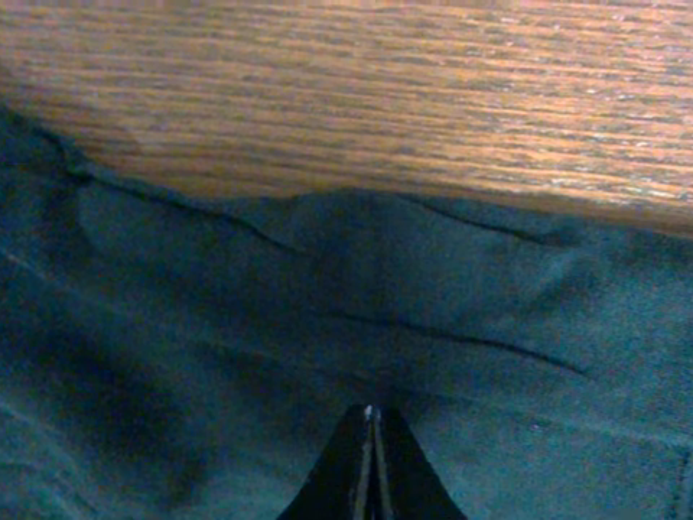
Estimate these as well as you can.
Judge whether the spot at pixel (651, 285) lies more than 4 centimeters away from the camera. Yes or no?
yes
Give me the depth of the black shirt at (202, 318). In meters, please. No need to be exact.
around 0.10 meters
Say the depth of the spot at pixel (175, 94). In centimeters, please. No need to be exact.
around 12 centimeters
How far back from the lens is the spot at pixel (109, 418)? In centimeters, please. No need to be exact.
around 11 centimeters
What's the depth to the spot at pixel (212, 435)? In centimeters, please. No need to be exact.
around 11 centimeters
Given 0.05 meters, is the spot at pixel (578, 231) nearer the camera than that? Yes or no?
no
